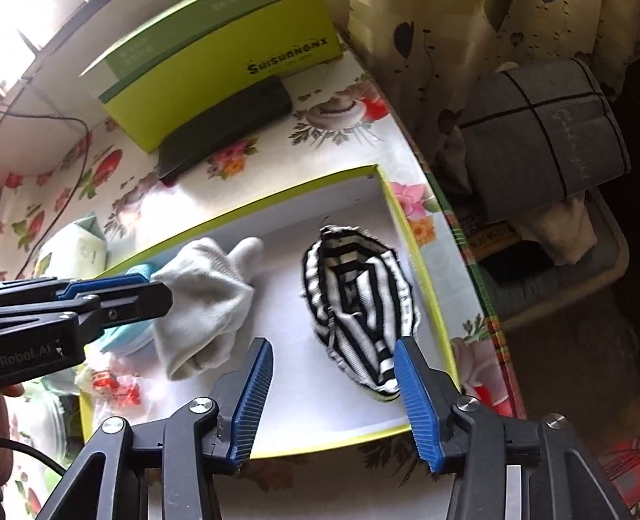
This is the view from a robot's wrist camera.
When point (496, 304) and point (364, 501) are compared by camera distance, the farther is point (496, 304).
The camera is separated from point (445, 188) by 0.434 metres.
Point (277, 79) is at a depth of 0.299 metres.
